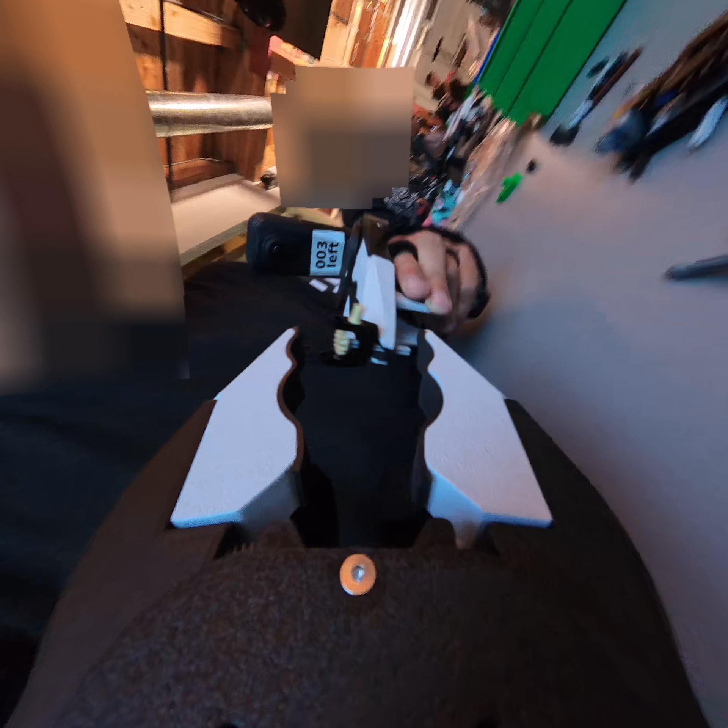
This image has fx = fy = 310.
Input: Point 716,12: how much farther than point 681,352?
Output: 2.5 inches, approximately.
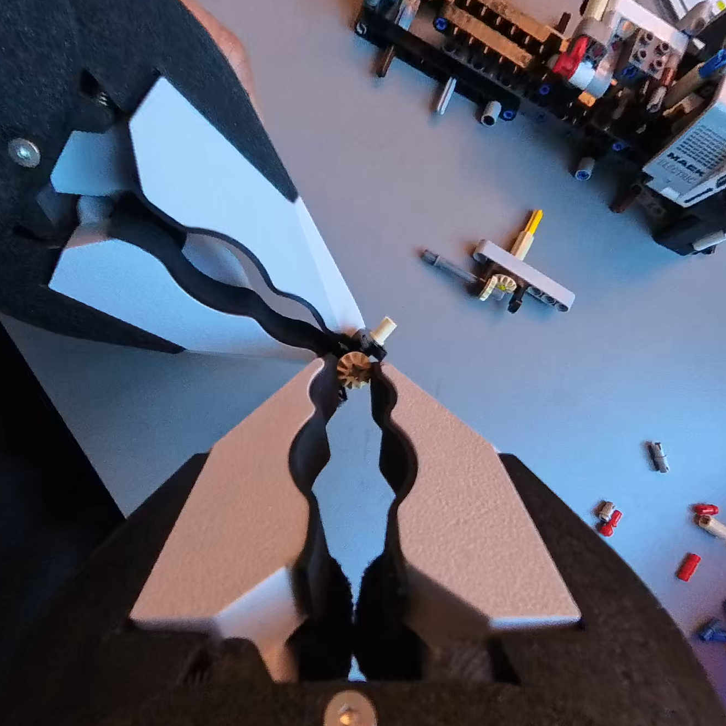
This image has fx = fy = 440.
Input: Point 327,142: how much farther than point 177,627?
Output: 6.4 inches, approximately.
